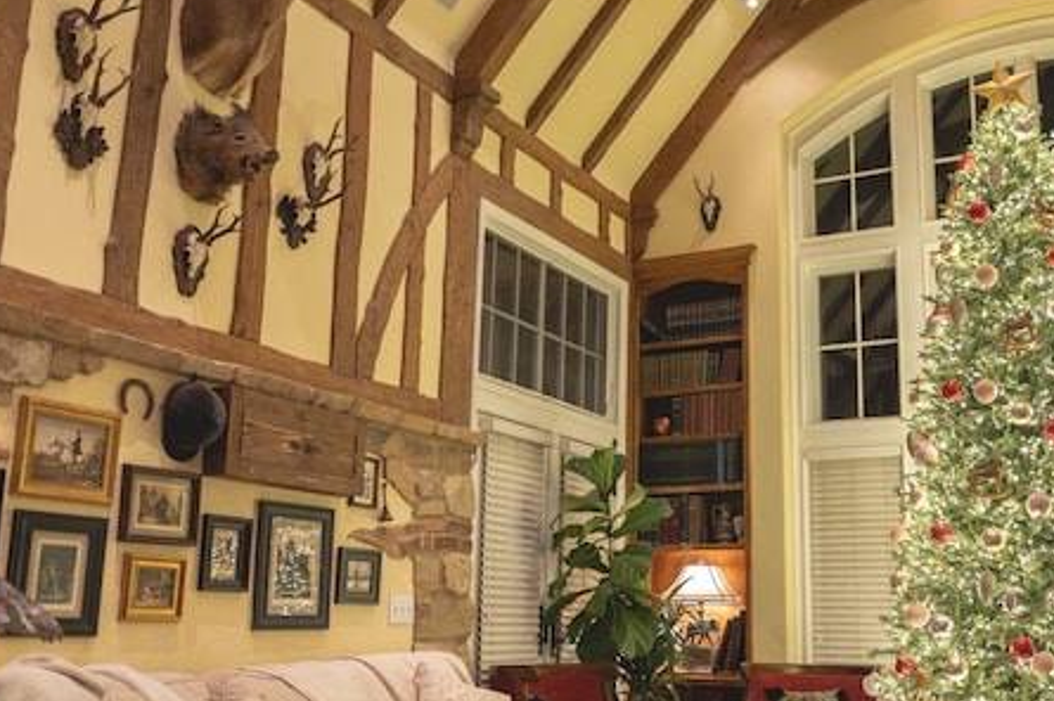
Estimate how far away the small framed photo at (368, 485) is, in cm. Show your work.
Opposite edges: (378, 457), (361, 507)
Physical size: about 24.5 cm
Apparent size = sqrt((378 - 361)^2 + (507 - 457)^2) = 53 px
Focal length: about 1150 px
Distance from the camera = focal length * physical size / apparent size = 1150 * 24.5 / 53 = 531.6 cm
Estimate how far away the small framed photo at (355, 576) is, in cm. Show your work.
Opposite edges: (358, 548), (358, 605)
Physical size: about 25.3 cm
Apparent size = 605 - 548 = 57 px
Distance from the camera = focal length * physical size / apparent size = 1150 * 25.3 / 57 = 510.4 cm
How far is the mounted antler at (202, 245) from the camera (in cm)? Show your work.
Opposite edges: (238, 211), (180, 295)
Physical size: about 39.5 cm
Apparent size = sqrt((238 - 180)^2 + (295 - 211)^2) = 102 px
Distance from the camera = focal length * physical size / apparent size = 1150 * 39.5 / 102 = 445.3 cm
